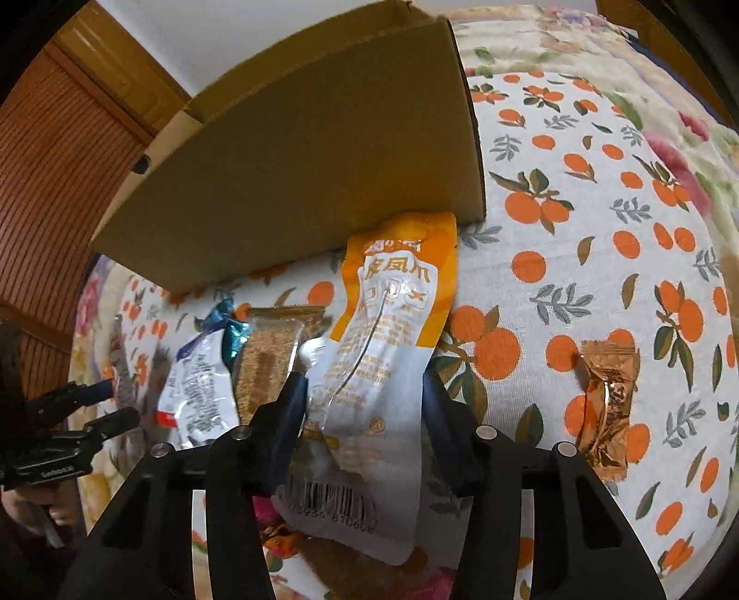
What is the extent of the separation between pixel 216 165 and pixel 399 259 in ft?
0.341

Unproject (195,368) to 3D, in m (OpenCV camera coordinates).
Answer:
(-0.112, 0.042, 0.166)

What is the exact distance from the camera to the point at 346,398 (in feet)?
0.337

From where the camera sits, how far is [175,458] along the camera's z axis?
0.063 metres

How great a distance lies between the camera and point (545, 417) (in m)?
0.109

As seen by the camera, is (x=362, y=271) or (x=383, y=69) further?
(x=362, y=271)

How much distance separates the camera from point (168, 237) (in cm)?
16.8

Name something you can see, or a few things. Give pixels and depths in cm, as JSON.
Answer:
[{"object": "orange-topped pouch", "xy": [393, 323], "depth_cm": 11.6}]

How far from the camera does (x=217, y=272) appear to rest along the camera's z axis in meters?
0.221

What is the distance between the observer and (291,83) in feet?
0.269

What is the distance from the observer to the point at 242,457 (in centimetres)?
6.7

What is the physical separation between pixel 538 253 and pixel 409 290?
8.8cm

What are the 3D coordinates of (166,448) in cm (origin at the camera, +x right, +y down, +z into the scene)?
(-5.9, 4.3, 6.3)

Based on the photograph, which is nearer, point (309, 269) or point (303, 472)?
point (303, 472)

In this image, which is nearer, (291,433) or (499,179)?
(291,433)

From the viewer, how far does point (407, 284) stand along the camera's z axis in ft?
0.406

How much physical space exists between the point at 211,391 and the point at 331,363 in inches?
3.73

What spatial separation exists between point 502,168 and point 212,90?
0.351 m
